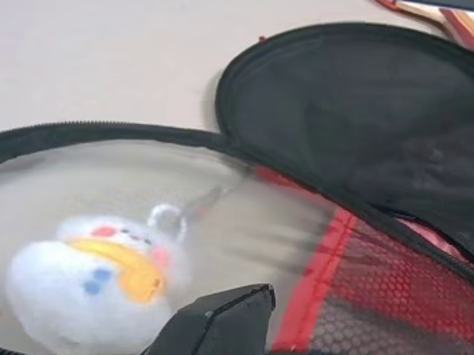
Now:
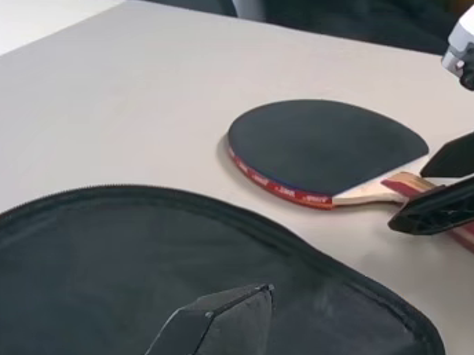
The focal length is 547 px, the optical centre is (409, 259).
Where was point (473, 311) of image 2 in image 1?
out of view
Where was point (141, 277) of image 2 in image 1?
[368, 114]
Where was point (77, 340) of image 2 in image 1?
[318, 138]
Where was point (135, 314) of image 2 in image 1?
[361, 136]
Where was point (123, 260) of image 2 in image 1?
[357, 98]
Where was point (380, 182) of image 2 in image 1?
out of view
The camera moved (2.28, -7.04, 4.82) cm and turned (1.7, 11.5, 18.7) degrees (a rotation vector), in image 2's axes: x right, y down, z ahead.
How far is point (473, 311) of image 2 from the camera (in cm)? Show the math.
In image 1: out of view, so can't triangulate
Depth: about 33.0 cm
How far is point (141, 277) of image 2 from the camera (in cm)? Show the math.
In image 1: (368, 114)
Lens distortion: small
Without the rotation = (368, 114) rotated by (-1.7, -11.5, -18.7) degrees = (213, 165)
Shift in y = 165 - 277 = -112 px
Pixels from centre = 165 - 259 = -94 px
Depth = (focal length * move down - pixels from centre * move ahead) / shift = (547 * (-7.04) - (-94) * 4.82) / (-112) = (-3850.88 - (-453.08)) / (-112) = -3397.8 / (-112) = 30.3 cm
